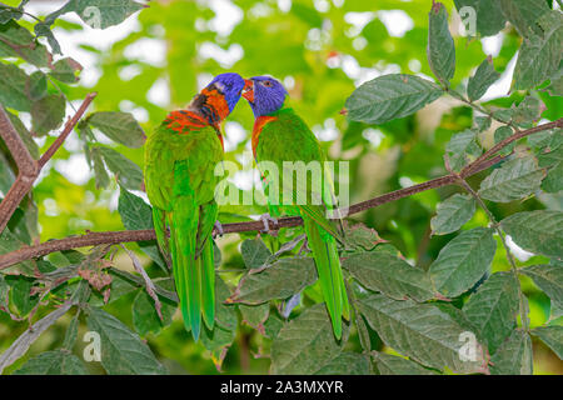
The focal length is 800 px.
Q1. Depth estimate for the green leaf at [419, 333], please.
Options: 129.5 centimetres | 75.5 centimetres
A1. 75.5 centimetres

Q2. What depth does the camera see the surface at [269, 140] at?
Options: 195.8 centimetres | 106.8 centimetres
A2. 106.8 centimetres

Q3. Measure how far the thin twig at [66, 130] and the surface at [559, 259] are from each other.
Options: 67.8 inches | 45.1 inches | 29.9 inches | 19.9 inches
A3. 19.9 inches

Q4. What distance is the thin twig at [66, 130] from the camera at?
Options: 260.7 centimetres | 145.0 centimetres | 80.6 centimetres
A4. 80.6 centimetres

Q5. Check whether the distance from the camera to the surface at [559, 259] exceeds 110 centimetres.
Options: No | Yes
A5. No

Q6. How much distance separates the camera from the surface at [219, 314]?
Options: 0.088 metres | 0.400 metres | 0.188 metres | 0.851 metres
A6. 0.851 metres

